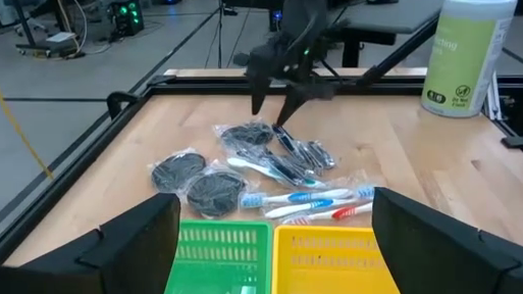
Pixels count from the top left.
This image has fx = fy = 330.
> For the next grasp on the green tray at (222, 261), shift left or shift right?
left
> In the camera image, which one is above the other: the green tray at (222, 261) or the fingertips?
the fingertips
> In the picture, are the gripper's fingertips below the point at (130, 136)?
yes
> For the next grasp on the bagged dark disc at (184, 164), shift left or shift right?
left
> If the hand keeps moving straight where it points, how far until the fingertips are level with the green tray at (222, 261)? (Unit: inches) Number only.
8.3
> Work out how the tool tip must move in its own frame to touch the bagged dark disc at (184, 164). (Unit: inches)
left: 4.3; down: 6.5; forward: 15.6
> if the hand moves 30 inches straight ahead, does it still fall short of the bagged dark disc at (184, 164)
no
